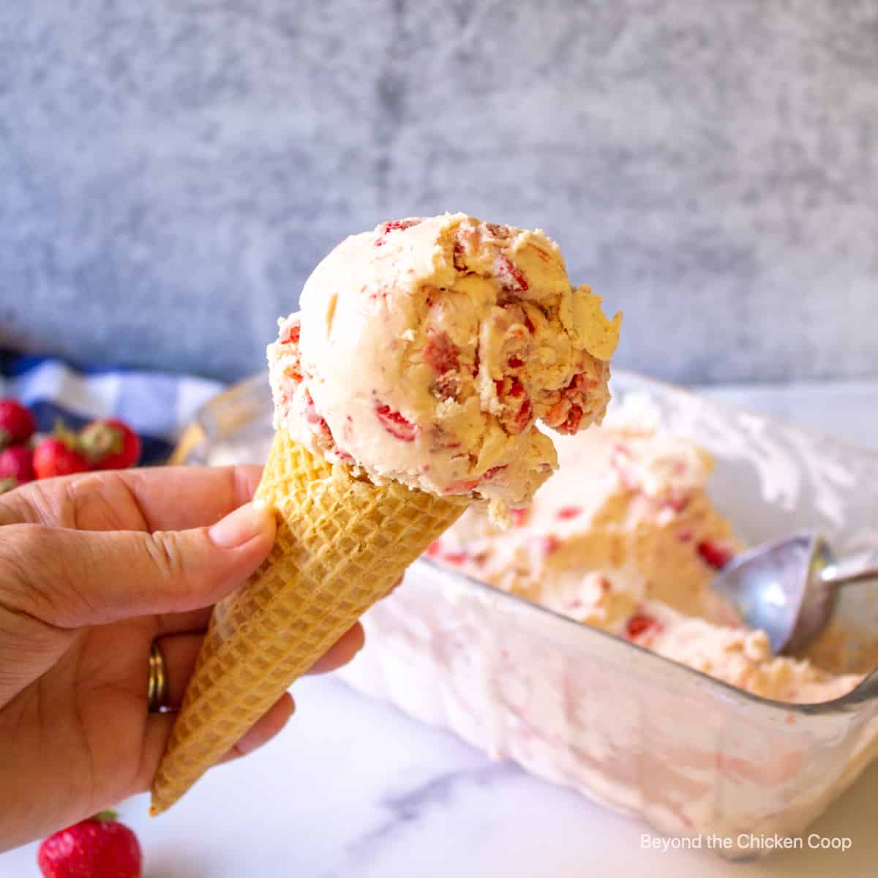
[request] Between the surface at column 623, row 623 and the sugar cone located at column 295, row 600, what's the distance?
[reply] About 14.8 centimeters apart.
[request] The surface at column 364, row 434 vs the fresh strawberry located at column 110, row 444, which is nearer the lens?
[reply] Pretty sure it's the surface at column 364, row 434.
[request] Could you estimate how far the gold ring is from the camera?
[reply] I'd estimate 43.9 centimeters.
